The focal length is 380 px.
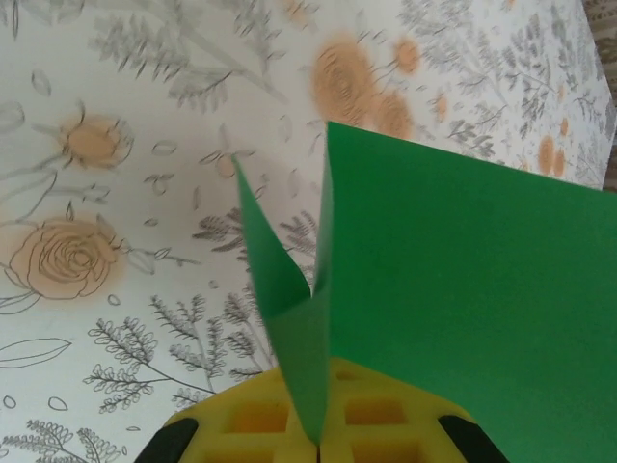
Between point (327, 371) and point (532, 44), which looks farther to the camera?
point (532, 44)

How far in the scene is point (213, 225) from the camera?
15.2 cm

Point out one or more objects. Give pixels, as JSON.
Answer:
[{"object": "paper plane", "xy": [453, 290]}]

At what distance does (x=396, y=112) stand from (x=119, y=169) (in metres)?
0.15

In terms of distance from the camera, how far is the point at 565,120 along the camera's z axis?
1.299 feet

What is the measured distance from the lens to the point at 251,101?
15.7 cm

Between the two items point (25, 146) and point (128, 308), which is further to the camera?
point (128, 308)

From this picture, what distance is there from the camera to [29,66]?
0.358ft

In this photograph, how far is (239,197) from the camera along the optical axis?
0.508 ft

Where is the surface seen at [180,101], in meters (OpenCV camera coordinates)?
(-0.048, -0.048, 0.138)

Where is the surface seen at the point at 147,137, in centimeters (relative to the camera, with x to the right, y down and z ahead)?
(-5.8, -3.3, 13.2)

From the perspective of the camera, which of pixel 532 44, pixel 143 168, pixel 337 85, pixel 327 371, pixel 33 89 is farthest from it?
pixel 532 44

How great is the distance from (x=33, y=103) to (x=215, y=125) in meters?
0.06

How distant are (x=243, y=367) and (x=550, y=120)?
37.7cm

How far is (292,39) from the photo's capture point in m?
0.17

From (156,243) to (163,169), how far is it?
27mm

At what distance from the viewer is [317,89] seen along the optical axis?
0.586 ft

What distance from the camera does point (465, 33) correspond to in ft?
0.84
